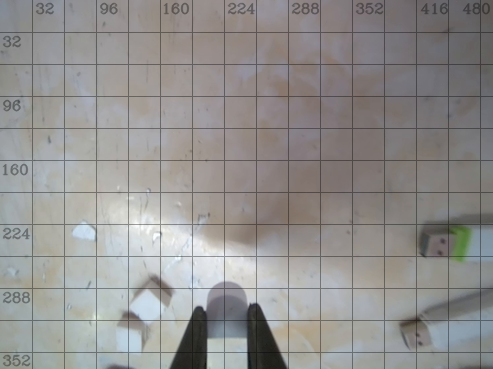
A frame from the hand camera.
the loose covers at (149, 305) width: 2 centimeters
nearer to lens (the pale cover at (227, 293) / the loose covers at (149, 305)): the pale cover
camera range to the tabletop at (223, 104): 10 centimeters
